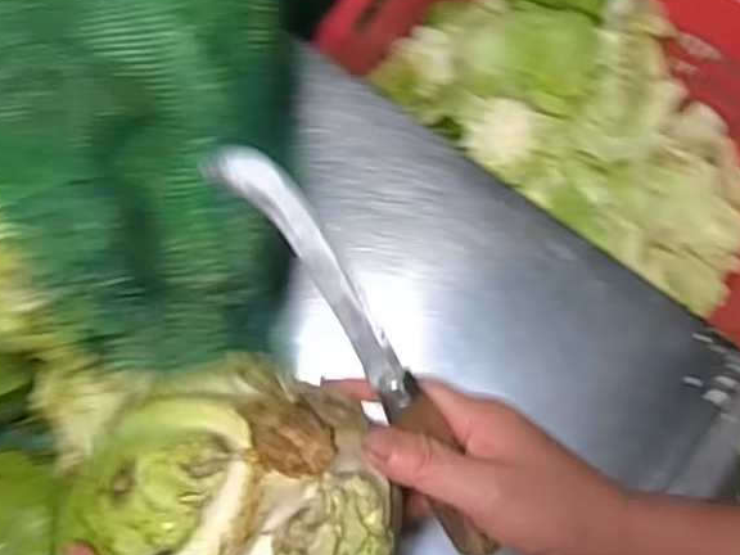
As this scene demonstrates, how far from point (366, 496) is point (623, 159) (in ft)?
2.453

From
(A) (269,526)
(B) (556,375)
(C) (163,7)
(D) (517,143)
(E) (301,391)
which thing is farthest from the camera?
(D) (517,143)

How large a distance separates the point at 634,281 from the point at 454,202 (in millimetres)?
147

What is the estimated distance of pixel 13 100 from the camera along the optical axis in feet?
1.575

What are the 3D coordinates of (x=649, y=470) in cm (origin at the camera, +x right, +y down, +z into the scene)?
(19.6, 13.7, 50.9)

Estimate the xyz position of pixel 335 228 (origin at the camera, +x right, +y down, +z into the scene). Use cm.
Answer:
(-2.5, -3.5, 56.1)

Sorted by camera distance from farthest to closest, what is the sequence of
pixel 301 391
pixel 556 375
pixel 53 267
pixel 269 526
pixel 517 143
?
pixel 517 143
pixel 556 375
pixel 53 267
pixel 301 391
pixel 269 526

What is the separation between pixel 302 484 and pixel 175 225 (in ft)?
0.727

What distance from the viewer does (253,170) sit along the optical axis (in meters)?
0.287

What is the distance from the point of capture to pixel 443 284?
56.6 cm

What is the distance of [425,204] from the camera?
1.908 ft

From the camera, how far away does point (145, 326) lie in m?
0.417

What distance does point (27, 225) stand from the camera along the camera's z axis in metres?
0.378

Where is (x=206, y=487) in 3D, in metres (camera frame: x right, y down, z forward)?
(-0.060, 0.077, 0.265)

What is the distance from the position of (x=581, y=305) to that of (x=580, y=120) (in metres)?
0.430

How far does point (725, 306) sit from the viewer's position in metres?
0.961

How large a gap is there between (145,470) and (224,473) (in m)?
0.029

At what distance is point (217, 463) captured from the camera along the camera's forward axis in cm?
26.9

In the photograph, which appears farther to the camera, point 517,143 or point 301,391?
point 517,143

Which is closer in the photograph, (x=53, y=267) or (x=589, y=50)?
(x=53, y=267)

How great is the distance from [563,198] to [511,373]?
1.208 feet

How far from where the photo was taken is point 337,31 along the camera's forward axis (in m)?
0.890

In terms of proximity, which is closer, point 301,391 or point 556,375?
point 301,391
